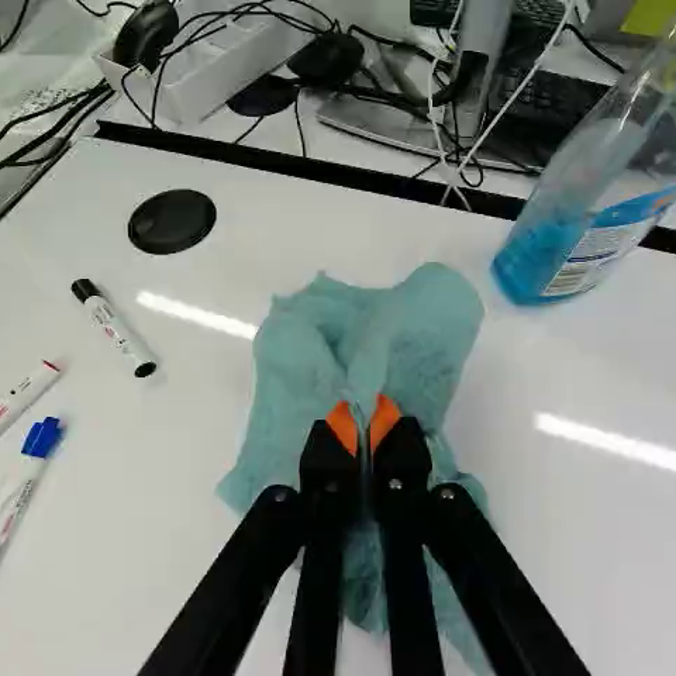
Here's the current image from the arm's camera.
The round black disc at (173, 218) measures 8.9 centimeters across.
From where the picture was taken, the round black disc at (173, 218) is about 33.6 centimeters away.
